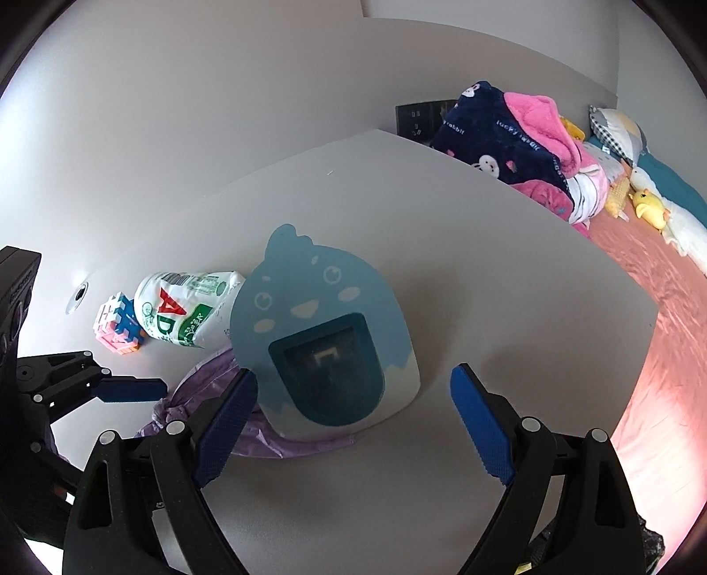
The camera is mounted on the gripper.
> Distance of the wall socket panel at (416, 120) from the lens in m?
roughly 0.425 m
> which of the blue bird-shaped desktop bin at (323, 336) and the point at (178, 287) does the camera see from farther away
the point at (178, 287)
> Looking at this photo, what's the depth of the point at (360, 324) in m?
roughly 0.124 m
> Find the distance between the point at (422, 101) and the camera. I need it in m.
roughly 0.409 m
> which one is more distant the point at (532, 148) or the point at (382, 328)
the point at (532, 148)
